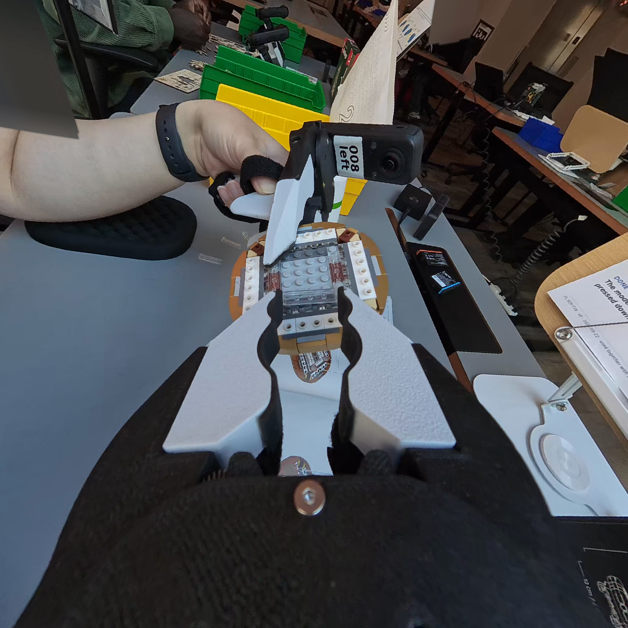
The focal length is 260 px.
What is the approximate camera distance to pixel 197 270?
0.358m

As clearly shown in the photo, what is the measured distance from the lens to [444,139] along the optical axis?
3.759 meters

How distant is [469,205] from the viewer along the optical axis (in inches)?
92.02

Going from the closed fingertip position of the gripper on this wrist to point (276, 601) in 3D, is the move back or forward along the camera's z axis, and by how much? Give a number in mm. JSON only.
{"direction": "back", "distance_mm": 114}

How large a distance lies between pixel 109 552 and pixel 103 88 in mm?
1247

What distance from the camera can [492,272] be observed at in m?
2.006

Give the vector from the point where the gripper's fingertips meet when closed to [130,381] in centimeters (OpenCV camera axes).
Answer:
(-17.8, 7.9, 10.4)

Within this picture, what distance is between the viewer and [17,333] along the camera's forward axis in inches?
10.05

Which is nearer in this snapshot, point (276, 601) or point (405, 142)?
point (276, 601)

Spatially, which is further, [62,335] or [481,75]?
[481,75]

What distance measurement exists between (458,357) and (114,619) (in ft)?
1.422

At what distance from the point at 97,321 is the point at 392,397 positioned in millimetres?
329

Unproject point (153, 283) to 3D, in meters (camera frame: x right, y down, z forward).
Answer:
(-0.201, -0.039, 0.329)

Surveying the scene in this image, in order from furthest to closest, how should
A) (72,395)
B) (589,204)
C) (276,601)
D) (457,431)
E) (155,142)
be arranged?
(589,204)
(155,142)
(72,395)
(457,431)
(276,601)

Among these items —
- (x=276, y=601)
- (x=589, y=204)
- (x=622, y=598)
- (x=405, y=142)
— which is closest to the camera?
(x=276, y=601)

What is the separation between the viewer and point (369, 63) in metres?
0.445

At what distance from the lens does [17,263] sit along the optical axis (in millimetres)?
297

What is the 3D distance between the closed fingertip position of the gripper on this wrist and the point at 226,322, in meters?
0.202

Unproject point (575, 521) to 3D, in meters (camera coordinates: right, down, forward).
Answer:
(0.152, 0.121, 0.153)

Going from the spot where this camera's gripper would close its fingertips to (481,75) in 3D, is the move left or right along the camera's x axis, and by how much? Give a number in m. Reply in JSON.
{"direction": "right", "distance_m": 1.197}

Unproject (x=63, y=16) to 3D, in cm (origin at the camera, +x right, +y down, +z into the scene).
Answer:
(-46.6, -55.2, 49.0)

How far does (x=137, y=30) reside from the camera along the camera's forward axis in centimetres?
75.2

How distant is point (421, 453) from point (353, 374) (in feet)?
0.092

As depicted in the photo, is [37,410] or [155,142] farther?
[155,142]

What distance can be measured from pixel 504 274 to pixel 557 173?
0.788 meters

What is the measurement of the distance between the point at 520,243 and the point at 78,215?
266.9cm

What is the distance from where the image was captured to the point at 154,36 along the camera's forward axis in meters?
0.785
